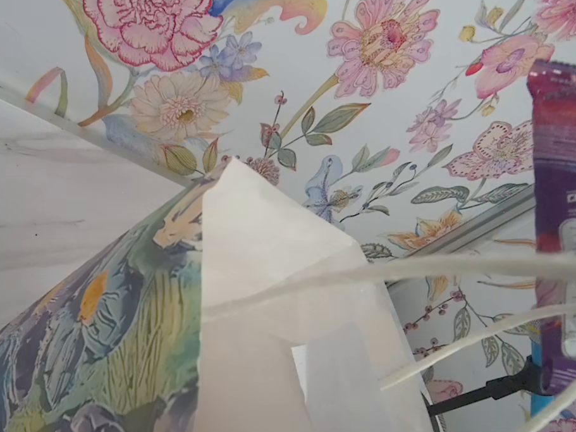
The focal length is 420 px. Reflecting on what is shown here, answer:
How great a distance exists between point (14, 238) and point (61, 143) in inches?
6.11

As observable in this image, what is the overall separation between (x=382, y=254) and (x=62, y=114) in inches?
29.24

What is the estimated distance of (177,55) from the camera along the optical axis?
54.1 centimetres

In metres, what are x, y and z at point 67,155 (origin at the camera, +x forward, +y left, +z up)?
(0.478, 0.266, 0.071)

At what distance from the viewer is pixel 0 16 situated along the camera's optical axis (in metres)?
0.430

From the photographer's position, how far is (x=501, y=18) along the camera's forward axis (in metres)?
0.662

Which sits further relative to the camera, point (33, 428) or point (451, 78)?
point (451, 78)

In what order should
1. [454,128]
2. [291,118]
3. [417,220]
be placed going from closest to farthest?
[291,118] → [454,128] → [417,220]

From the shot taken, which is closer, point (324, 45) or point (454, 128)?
point (324, 45)

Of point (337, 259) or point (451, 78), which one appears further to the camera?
point (451, 78)

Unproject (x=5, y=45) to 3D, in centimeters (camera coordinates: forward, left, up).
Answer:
(45.1, 32.7, 18.8)

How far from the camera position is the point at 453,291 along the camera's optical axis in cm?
99.3

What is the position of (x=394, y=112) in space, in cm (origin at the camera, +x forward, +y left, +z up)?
(73.3, -15.1, 14.3)

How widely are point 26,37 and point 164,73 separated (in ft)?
0.553

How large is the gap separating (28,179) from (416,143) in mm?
618

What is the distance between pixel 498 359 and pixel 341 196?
0.414m

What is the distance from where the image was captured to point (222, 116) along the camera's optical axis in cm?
62.9

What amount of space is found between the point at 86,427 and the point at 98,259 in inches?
2.28

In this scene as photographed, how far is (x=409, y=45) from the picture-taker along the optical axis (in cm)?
64.9

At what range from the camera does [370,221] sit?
3.044 ft

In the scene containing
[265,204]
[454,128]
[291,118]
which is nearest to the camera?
[265,204]

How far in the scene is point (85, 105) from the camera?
1.761 feet

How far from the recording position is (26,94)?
0.495 m
